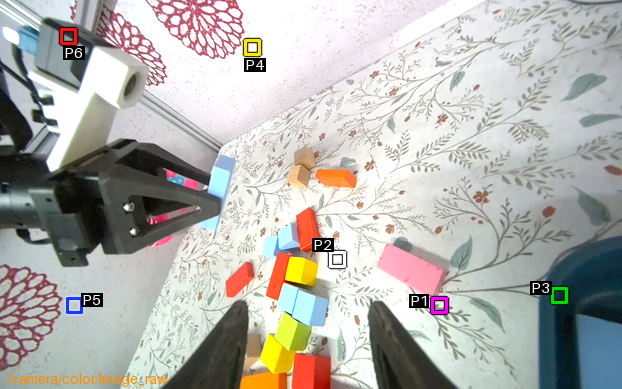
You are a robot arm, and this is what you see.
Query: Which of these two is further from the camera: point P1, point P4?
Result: Point P4
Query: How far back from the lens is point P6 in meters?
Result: Roughly 0.131 m
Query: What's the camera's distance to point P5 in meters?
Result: Roughly 0.538 m
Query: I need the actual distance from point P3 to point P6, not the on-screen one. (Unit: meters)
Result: Roughly 0.321 m
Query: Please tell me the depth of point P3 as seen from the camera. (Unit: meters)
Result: Roughly 0.123 m
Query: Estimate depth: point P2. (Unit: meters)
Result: Roughly 0.297 m
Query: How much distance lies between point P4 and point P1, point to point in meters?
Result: Roughly 0.564 m
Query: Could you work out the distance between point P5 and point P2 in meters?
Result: Roughly 0.688 m
